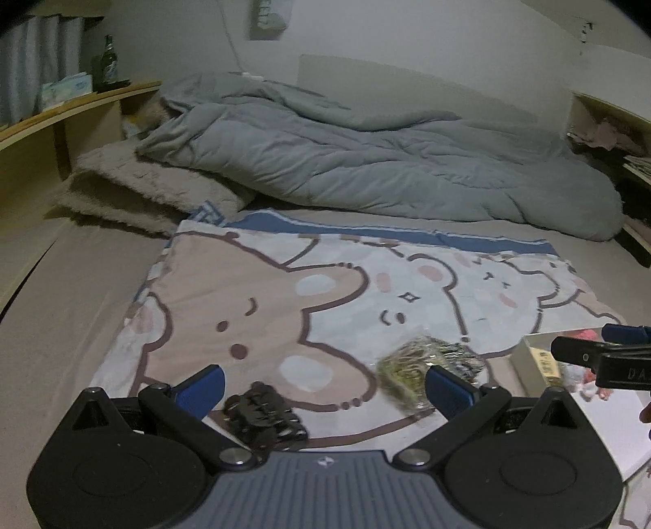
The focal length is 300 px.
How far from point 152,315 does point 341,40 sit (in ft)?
3.868

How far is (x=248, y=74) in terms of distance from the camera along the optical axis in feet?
2.656

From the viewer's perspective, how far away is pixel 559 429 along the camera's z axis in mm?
57

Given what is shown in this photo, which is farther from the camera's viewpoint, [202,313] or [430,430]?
[202,313]

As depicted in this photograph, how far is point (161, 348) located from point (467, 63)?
1.485 m

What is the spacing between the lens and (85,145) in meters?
0.686

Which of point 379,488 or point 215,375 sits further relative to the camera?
point 215,375

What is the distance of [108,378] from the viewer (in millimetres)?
290

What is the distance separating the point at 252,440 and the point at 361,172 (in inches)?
26.22

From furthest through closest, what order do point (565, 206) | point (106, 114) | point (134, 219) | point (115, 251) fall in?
point (565, 206) → point (106, 114) → point (134, 219) → point (115, 251)

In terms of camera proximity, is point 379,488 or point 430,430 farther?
point 430,430

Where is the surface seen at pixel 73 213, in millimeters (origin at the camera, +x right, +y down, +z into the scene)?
(-645, -213, 553)

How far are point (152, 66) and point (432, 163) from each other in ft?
3.848

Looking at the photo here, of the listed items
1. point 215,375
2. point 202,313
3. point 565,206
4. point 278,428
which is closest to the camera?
point 215,375

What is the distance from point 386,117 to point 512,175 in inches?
19.04

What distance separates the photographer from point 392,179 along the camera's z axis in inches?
29.11

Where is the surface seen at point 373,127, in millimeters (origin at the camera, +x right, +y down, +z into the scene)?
(167, -590, 928)

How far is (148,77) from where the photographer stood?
846 mm

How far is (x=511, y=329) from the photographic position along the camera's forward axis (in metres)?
0.462

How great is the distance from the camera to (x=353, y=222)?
27.83 inches

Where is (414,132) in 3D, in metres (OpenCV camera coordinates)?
(0.321, -0.596, 0.946)

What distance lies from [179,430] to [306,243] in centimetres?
52.0

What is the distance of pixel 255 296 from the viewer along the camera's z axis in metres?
0.467
